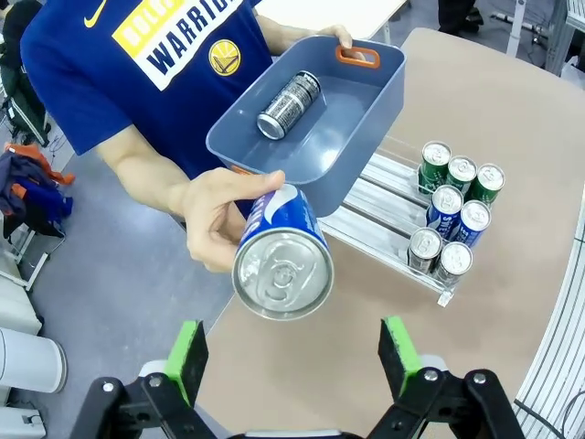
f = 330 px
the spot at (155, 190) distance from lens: 16.2 in
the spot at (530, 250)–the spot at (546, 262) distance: 1.7 in
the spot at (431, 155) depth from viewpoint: 20.9 in
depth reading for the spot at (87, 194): 90.0 in
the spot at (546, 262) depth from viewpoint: 20.7 in
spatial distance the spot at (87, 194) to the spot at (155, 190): 94.2 in
